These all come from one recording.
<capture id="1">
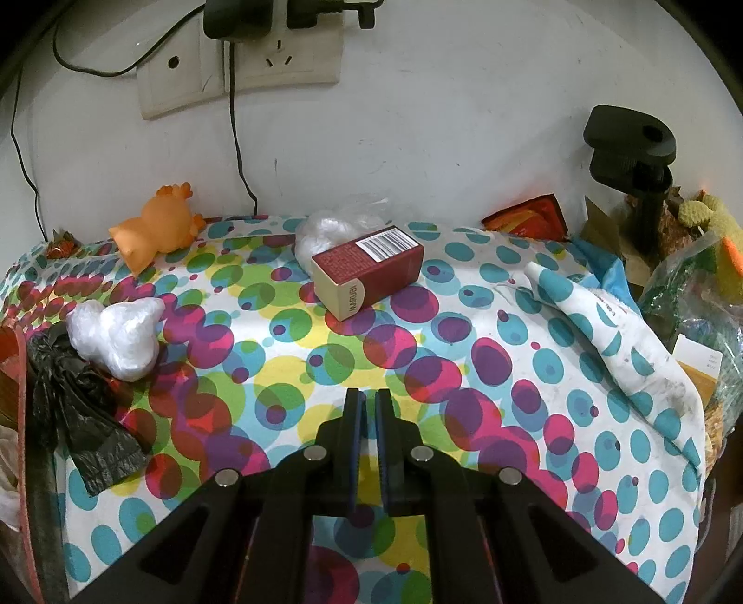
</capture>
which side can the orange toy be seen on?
left
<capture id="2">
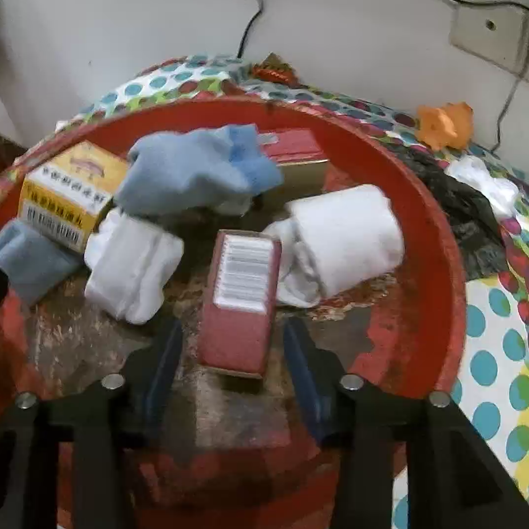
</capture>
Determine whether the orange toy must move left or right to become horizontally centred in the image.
left
